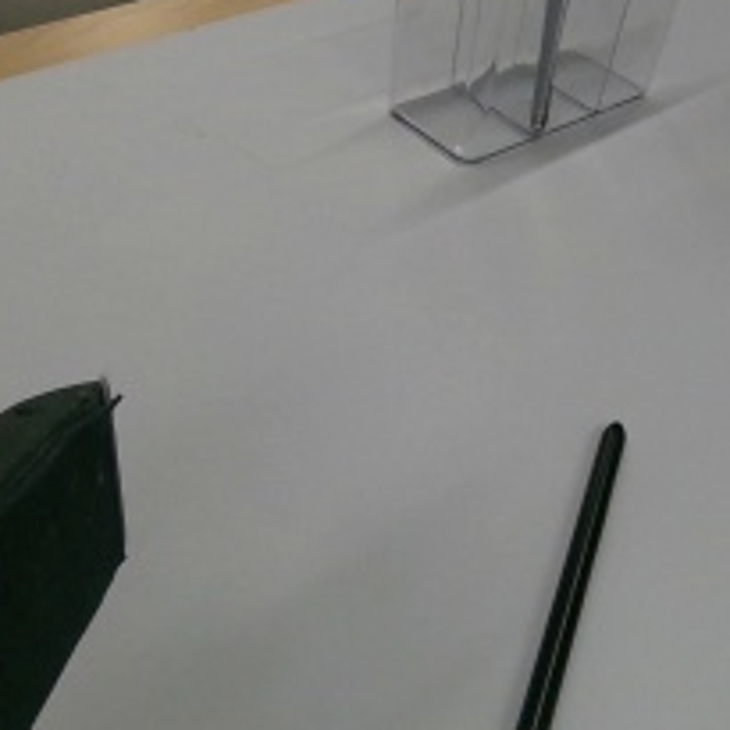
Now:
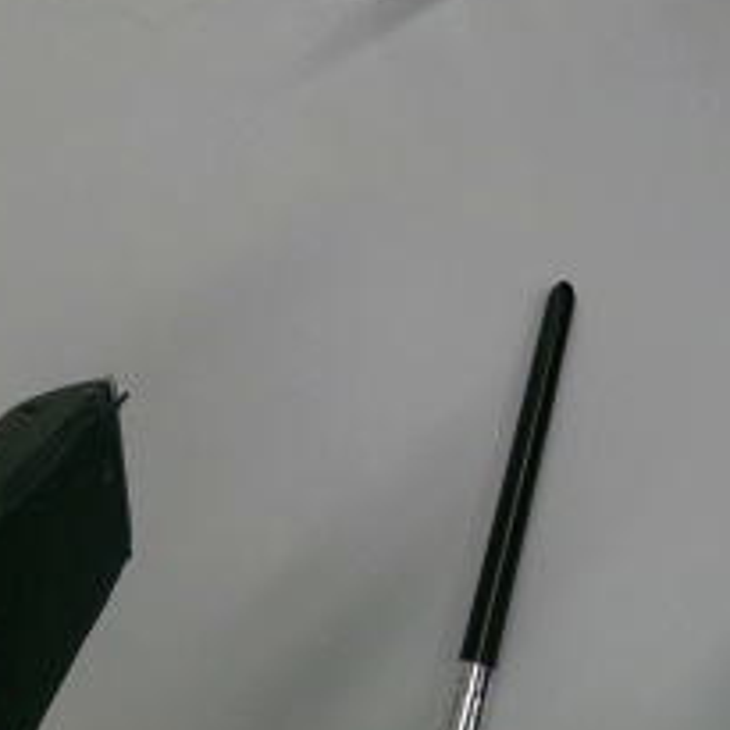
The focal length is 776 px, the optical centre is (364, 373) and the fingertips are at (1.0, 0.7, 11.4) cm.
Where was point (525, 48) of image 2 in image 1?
[589, 222]
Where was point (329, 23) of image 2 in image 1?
[423, 185]
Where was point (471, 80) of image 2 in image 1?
[542, 245]
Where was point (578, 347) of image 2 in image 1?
[627, 482]
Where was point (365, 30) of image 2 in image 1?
[452, 194]
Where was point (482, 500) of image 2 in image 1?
[535, 602]
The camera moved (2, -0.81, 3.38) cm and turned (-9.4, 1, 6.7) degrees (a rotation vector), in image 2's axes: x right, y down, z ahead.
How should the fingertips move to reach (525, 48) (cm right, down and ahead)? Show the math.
In image 1: (589, 222)
Lens distortion: small
With the camera's turn undone = (589, 222) rotated by (9.4, -1, -6.7) degrees = (558, 59)
Disparity in x = 558 - 525 = 33 px
Pixels from centre = 558 - 364 = 194 px
Depth = (focal length * move right - pixels from centre * move ahead) / disparity = (776 * 2 - 194 * 3.38) / 33 = (1552 - 655.72) / 33 = 896.28 / 33 = 27.2 cm
Right of the camera = (x - centre x) * depth / focal length = (525 - 364) * 27.2 / 776 = 5.6 cm
Down from the camera = (y - centre y) * depth / focal length = (48 - 373) * 27.2 / 776 = -11.4 cm
Offset = (right, down, depth) - fingertips = (5.6, -11.4, 27.2) - (1.0, 0.7, 11.4) = (4.6, -12.1, 15.8) cm
Would closing now pinch that exact spot? no
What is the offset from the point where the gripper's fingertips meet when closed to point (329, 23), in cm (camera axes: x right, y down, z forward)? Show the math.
In image 1: (423, 185)
Lens distortion: small
With the camera's turn undone = (423, 185) rotated by (9.4, -1, -6.7) degrees = (381, 39)
Disparity in x = 381 - 329 = 52 px
Pixels from centre = 381 - 364 = 17 px
Depth = (focal length * move right - pixels from centre * move ahead) / disparity = (776 * 2 - 17 * 3.38) / 52 = (1552 - 57.46) / 52 = 1494.54 / 52 = 28.7 cm
Right of the camera = (x - centre x) * depth / focal length = (329 - 364) * 28.7 / 776 = -1.3 cm
Down from the camera = (y - centre y) * depth / focal length = (23 - 373) * 28.7 / 776 = -12.9 cm
Offset = (right, down, depth) - fingertips = (-1.3, -12.9, 28.7) - (1.0, 0.7, 11.4) = (-2.3, -13.6, 17.3) cm
Would closing now pinch that exact spot? no
